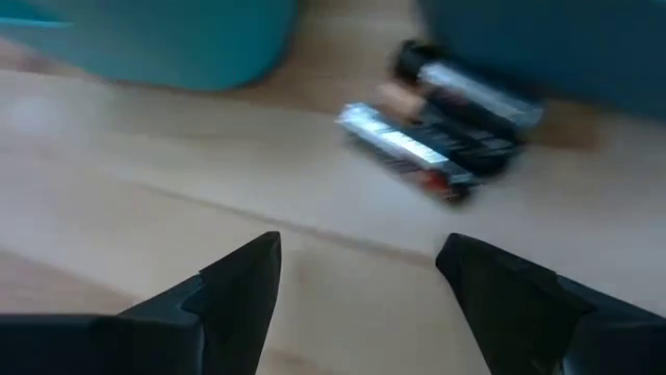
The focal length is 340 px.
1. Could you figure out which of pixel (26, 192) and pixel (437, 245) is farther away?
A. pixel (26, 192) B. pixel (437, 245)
A.
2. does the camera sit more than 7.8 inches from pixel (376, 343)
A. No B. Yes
A.
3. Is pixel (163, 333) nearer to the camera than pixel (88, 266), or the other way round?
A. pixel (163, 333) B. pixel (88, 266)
A.
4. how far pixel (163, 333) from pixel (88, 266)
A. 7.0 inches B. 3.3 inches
B.
